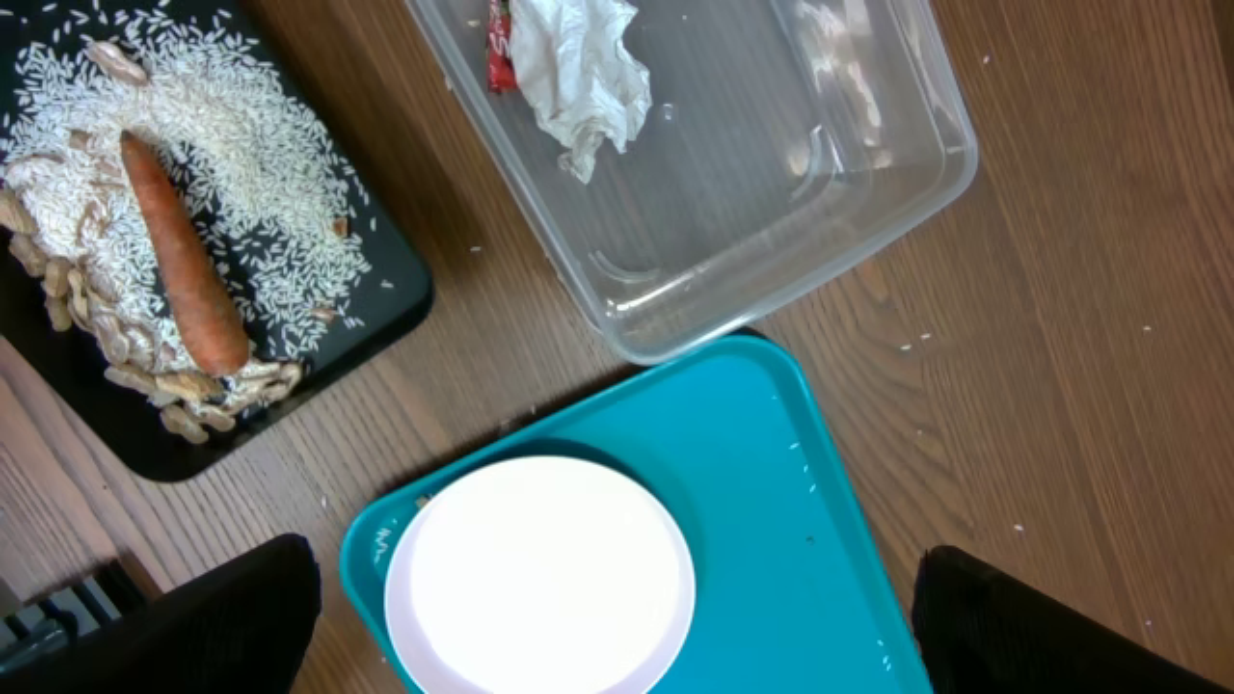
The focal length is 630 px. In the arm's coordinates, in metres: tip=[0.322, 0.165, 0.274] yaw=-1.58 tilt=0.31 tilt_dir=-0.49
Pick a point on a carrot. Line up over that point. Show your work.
Carrot: at (203, 309)
Going straight down, the gripper lands at: (548, 323)
Error right in the image ≈ -0.173 m
Error up in the image ≈ 0.012 m
Image right, in the arm's axes = (cos(yaw), sin(yaw)) = (cos(-1.58), sin(-1.58)) = (-0.009, -1.000)
Image up, in the arm's axes = (-sin(yaw), cos(yaw)) = (1.000, -0.009)
Move = error right × image right + error up × image up = -0.173 × (-0.009, -1.000) + 0.012 × (1.000, -0.009) = (0.014, 0.173) m
New position = tip + move = (0.322, 0.165) + (0.014, 0.173) = (0.336, 0.338) m
Distance to move = √(0.014² + 0.173²) = 0.174 m
Lined up to begin with (within 0.02 m)? 0.174 ≥ 0.02, so no
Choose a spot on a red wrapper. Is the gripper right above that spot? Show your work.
Red wrapper: at (504, 83)
Going straight down, the gripper lands at: (548, 323)
Error right in the image ≈ -0.022 m
Error up in the image ≈ 0.127 m
Image right, in the arm's axes = (cos(yaw), sin(yaw)) = (cos(-1.58), sin(-1.58)) = (-0.009, -1.000)
Image up, in the arm's axes = (-sin(yaw), cos(yaw)) = (1.000, -0.009)
Move = error right × image right + error up × image up = -0.022 × (-0.009, -1.000) + 0.127 × (1.000, -0.009) = (0.127, 0.021) m
New position = tip + move = (0.322, 0.165) + (0.127, 0.021) = (0.449, 0.186) m
Distance to move = √(0.127² + 0.021²) = 0.129 m
Lined up (within 0.02 m)? 0.129 ≥ 0.02, so no
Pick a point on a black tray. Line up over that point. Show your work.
Black tray: at (157, 453)
Going straight down, the gripper lands at: (548, 323)
Error right in the image ≈ -0.212 m
Error up in the image ≈ -0.068 m
Image right, in the arm's axes = (cos(yaw), sin(yaw)) = (cos(-1.58), sin(-1.58)) = (-0.009, -1.000)
Image up, in the arm's axes = (-sin(yaw), cos(yaw)) = (1.000, -0.009)
Move = error right × image right + error up × image up = -0.212 × (-0.009, -1.000) + (-0.068) × (1.000, -0.009) = (-0.066, 0.213) m
New position = tip + move = (0.322, 0.165) + (-0.066, 0.213) = (0.256, 0.378) m
Distance to move = √((-0.066)² + 0.213²) = 0.223 m
Lined up to begin with (within 0.02 m)? 0.223 ≥ 0.02, so no
